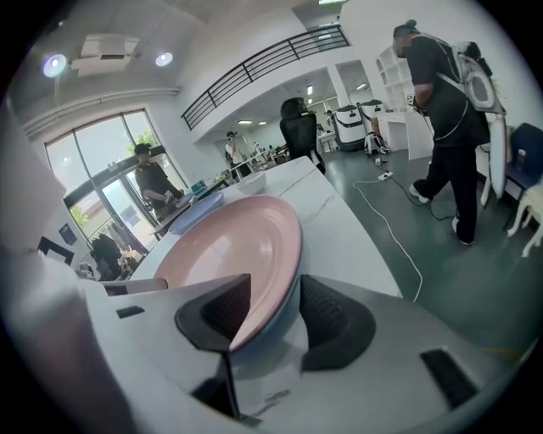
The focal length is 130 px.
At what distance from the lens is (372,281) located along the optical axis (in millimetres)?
92

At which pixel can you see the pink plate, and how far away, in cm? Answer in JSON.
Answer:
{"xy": [228, 253], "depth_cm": 15.3}

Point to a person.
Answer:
(445, 111)

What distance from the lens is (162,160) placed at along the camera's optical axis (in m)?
3.45

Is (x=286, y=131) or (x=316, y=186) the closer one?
(x=316, y=186)

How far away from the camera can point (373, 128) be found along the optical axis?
2006mm

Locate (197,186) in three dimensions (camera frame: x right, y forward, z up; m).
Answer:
(-2.225, 3.267, 0.850)

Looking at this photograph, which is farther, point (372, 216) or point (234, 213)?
point (372, 216)

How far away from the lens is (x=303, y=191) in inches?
10.90

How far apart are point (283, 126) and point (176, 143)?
495.7 centimetres

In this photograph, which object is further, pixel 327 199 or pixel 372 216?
pixel 372 216

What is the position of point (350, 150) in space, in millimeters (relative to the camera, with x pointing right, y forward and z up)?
(1834, 2677, 1603)

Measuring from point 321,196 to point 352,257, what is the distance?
0.453ft

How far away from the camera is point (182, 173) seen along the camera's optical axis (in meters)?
3.88

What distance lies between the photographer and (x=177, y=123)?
3.61 m

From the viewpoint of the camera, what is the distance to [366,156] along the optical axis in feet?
6.87

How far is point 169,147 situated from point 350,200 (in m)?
5.45

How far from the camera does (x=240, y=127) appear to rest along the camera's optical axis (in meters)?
5.70

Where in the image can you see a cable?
[396, 238]

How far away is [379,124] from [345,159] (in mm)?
1057
